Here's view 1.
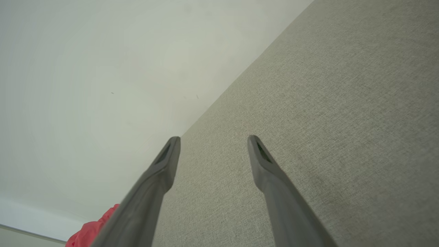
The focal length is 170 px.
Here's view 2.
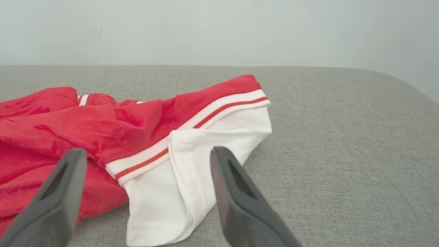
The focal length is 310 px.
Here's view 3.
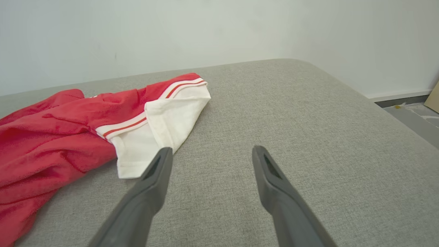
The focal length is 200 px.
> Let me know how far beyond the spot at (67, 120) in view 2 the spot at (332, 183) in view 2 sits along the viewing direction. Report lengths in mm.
approximately 61 mm
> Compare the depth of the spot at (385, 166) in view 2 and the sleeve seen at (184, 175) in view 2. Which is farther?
the spot at (385, 166) in view 2
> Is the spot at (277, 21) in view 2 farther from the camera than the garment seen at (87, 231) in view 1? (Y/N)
Y
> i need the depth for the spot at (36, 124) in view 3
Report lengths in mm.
approximately 189 mm
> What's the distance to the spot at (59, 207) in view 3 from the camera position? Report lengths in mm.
approximately 183 mm
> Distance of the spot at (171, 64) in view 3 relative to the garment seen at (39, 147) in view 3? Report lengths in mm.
approximately 517 mm
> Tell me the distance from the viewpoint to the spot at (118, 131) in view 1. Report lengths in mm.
approximately 706 mm
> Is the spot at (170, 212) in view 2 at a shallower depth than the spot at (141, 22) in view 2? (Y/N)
Y
